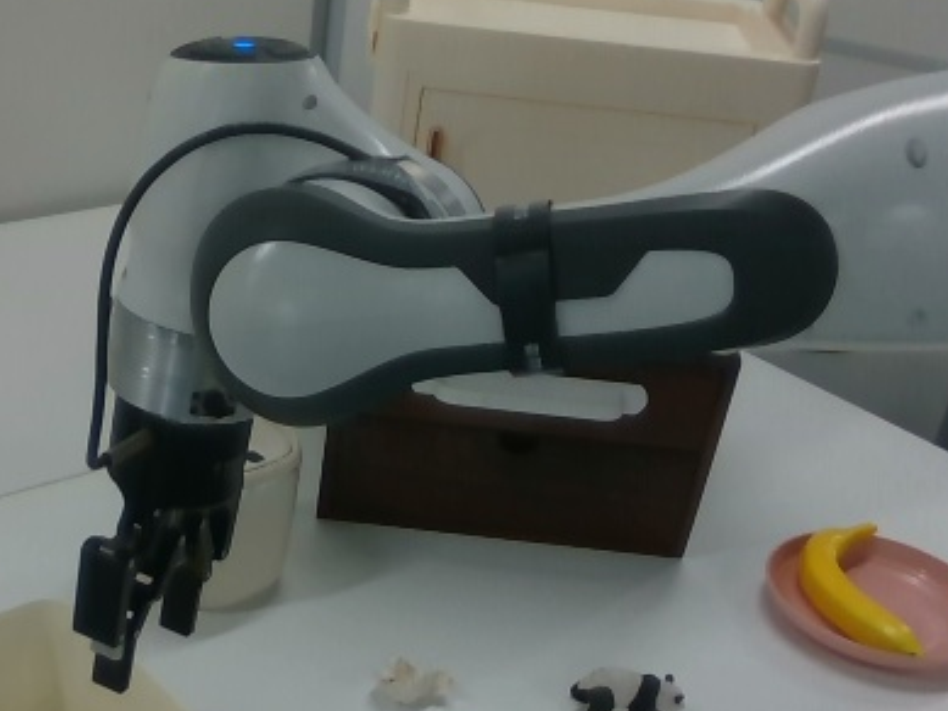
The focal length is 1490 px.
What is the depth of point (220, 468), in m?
0.780
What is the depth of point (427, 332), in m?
0.595
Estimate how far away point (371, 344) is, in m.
0.601
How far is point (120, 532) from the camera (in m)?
0.788
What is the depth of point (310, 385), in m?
0.615
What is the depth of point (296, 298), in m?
0.597
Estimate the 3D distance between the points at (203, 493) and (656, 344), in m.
0.281
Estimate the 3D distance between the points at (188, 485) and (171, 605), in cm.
13.8
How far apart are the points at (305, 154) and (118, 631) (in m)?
0.269
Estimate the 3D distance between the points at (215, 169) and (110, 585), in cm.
22.2
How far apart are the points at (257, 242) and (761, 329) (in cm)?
20.1
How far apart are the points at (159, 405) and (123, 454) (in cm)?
4.5
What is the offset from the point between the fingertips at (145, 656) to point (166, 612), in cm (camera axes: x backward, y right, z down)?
-2.5, 1.1, -2.5
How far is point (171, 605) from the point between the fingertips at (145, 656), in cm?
3.9
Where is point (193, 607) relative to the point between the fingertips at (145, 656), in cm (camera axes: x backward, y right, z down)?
-1.4, 2.8, -2.8
